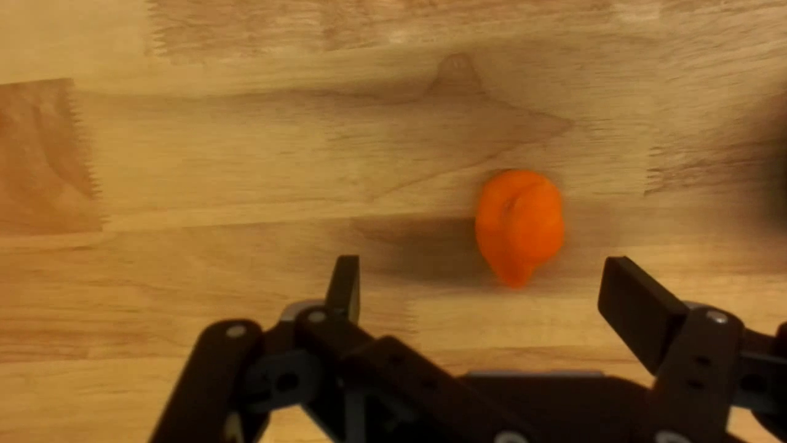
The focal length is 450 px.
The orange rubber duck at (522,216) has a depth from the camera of 18 cm.
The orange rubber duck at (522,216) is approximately 4 cm in width.
